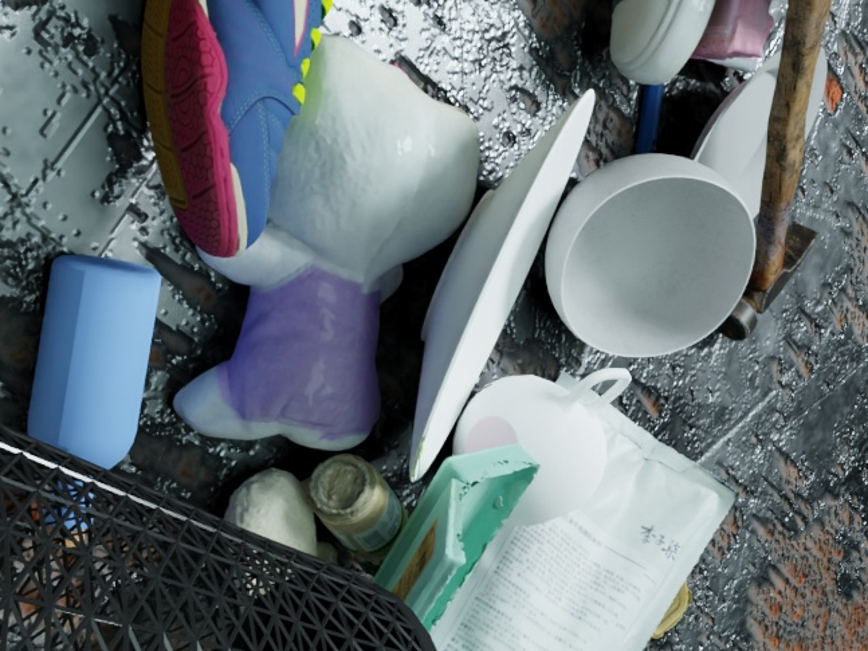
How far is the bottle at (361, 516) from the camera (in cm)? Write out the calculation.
Opposite edges: (319, 464), (392, 543)
Actual size ≈ 5.9 cm
Size in the image = √((392 - 319)² + (543 - 464)²) = 108 px
Focal length ≈ 1230 px
Distance from the camera = focal length · actual size / size in the image = 1230 · 5.9 / 108 = 67.2 cm
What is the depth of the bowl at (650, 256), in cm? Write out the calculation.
Opposite edges: (544, 256), (755, 256)
Actual size ≈ 13.5 cm
Size in the image = 755 - 544 = 211 px
Distance from the camera = focal length · actual size / size in the image = 1230 · 13.5 / 211 = 78.7 cm
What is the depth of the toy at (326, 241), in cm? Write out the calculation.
Opposite edges: (405, 73), (242, 441)
Actual size ≈ 20.4 cm
Size in the image = √((405 - 242)² + (441 - 73)²) = 402 px
Distance from the camera = focal length · actual size / size in the image = 1230 · 20.4 / 402 = 62.4 cm
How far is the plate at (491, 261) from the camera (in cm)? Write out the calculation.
Opposite edges: (584, 93), (411, 481)
Actual size ≈ 23.0 cm
Size in the image = √((584 - 411)² + (481 - 93)²) = 425 px
Distance from the camera = focal length · actual size / size in the image = 1230 · 23.0 / 425 = 66.6 cm
